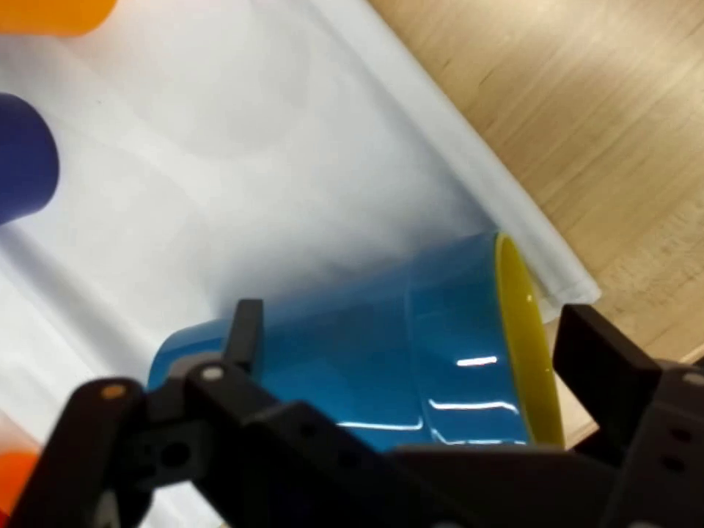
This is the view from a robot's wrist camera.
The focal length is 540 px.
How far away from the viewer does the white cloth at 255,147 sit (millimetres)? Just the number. 244
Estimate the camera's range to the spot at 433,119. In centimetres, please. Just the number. 21.9
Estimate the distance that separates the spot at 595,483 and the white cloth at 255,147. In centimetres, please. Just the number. 19.7
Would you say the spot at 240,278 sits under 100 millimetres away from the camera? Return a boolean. False
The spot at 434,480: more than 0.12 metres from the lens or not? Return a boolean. False
